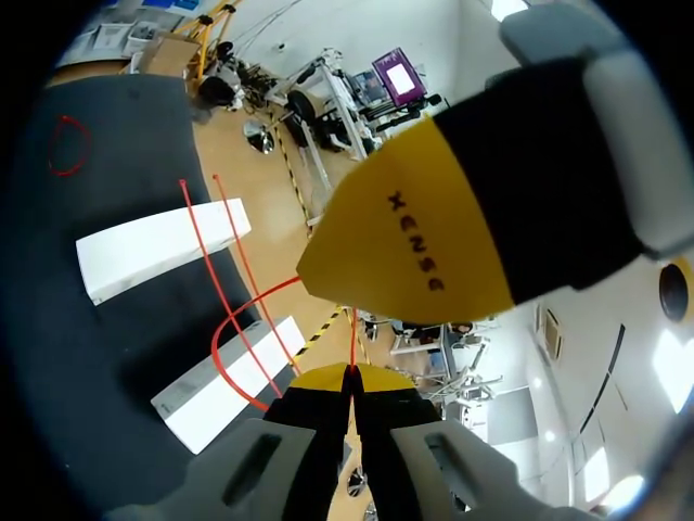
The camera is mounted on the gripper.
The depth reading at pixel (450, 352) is 9 ft.
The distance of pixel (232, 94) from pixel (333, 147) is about 7 ft.
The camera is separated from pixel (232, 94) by 4 ft.
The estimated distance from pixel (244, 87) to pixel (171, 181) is 7 ft.
